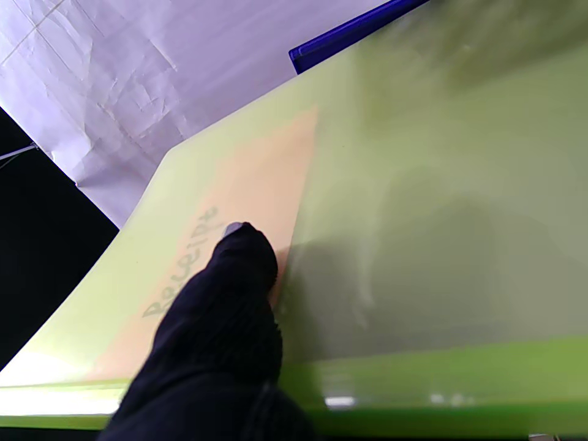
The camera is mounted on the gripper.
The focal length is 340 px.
Operator: What distance separates the point at (49, 286) from the camera?
Robot: The point at (49, 286) appears at a camera distance of 2468 millimetres.
Operator: What distance separates the point at (277, 43) from the camera?
Robot: The point at (277, 43) appears at a camera distance of 565 millimetres.
Operator: What distance separates the point at (24, 109) from the camera?
Robot: The point at (24, 109) appears at a camera distance of 705 millimetres.
Operator: What distance separates the point at (24, 84) from the camera?
Robot: The point at (24, 84) appears at a camera distance of 662 millimetres.
Operator: What distance separates the point at (114, 207) from the camera?
Robot: The point at (114, 207) appears at a camera distance of 860 millimetres.
